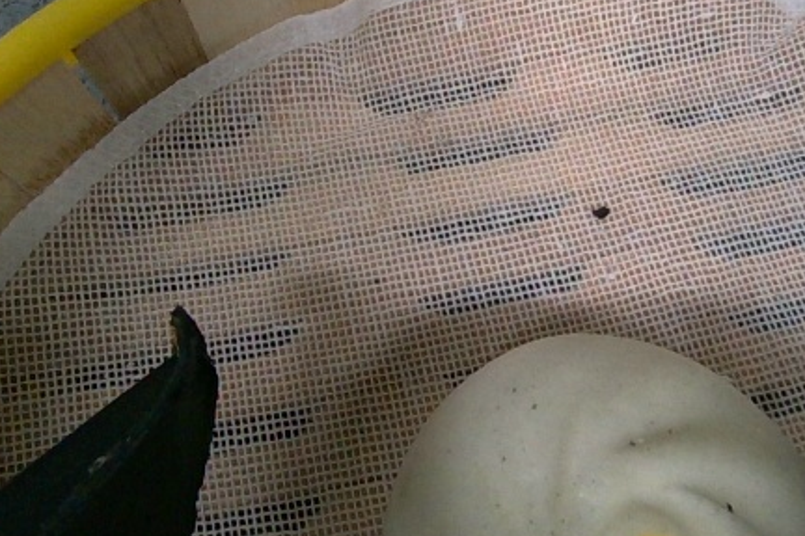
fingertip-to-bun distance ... 25 mm
